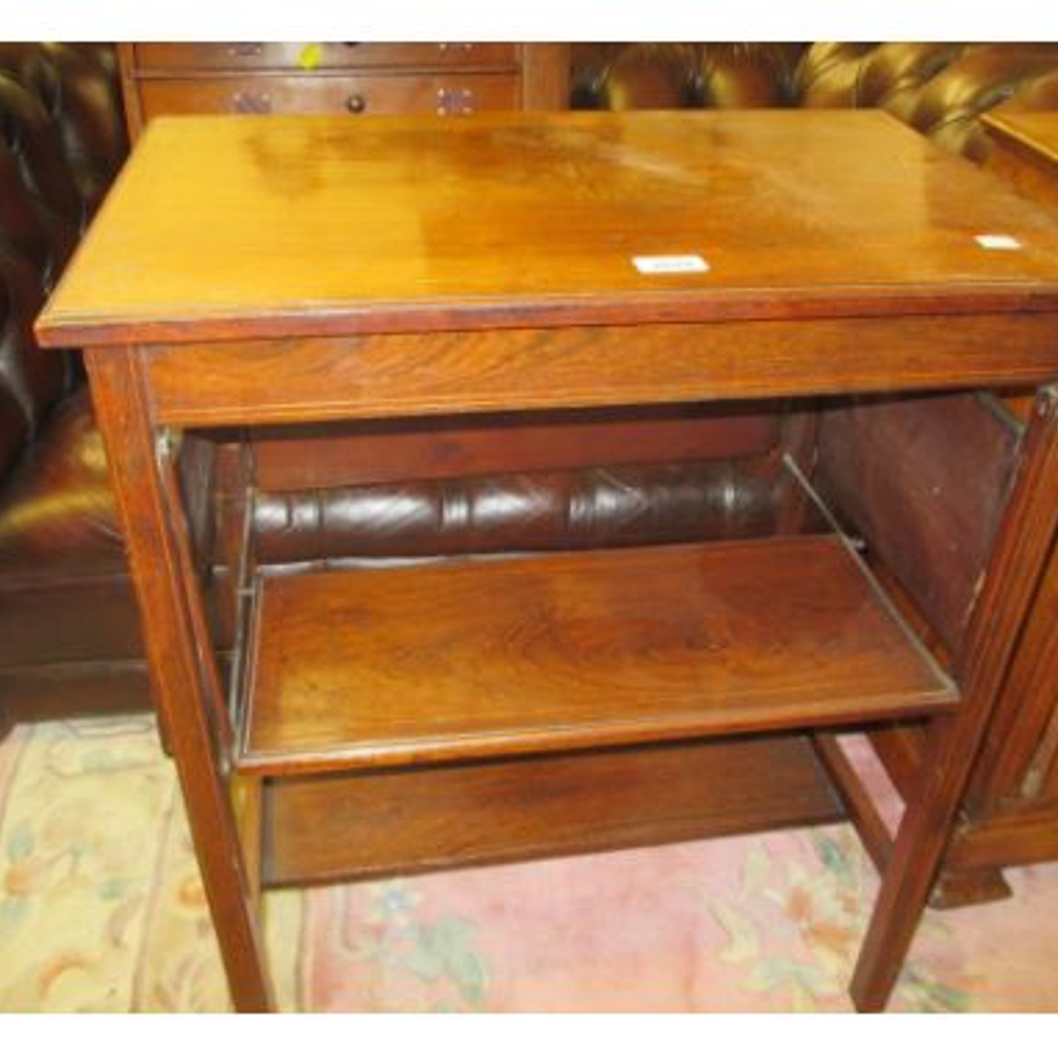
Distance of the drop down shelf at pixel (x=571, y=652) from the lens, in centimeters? Roughly 105.8 cm from the viewpoint.
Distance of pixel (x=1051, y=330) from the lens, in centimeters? Roughly 85.5 cm from the viewpoint.
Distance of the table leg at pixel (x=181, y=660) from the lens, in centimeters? Roughly 88.7 cm from the viewpoint.
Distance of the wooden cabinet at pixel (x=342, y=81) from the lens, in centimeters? Roughly 164.8 cm from the viewpoint.
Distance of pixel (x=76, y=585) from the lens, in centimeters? Roughly 126.0 cm from the viewpoint.
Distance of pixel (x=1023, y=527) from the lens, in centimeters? Roughly 93.0 cm from the viewpoint.
